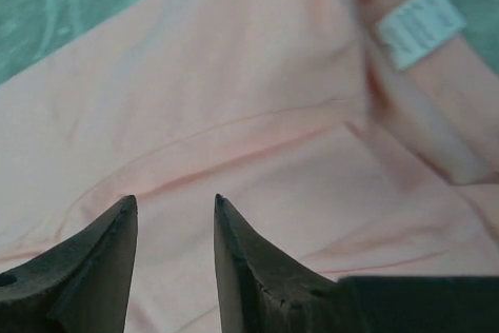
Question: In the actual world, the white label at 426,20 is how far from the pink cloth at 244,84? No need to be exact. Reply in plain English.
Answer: The distance of the white label at 426,20 from the pink cloth at 244,84 is about 3 in.

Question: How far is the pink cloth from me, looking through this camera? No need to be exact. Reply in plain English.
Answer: The scene depth at the pink cloth is 8 in.

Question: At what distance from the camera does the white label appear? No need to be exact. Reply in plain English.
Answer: The range from the camera to the white label is 7 in.

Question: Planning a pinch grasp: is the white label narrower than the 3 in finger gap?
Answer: yes

